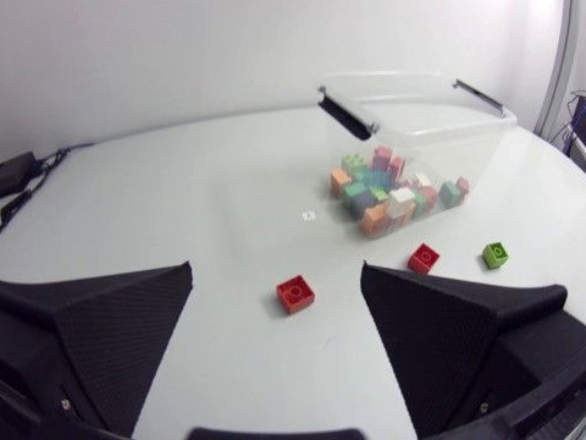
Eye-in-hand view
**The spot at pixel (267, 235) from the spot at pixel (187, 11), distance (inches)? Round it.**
20 inches

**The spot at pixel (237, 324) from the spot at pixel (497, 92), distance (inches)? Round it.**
46 inches

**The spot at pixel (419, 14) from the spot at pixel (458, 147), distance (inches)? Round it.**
22 inches

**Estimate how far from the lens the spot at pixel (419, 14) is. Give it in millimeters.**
545 millimeters

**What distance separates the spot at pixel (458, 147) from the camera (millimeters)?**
292 millimeters

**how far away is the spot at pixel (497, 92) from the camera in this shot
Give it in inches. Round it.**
31 inches

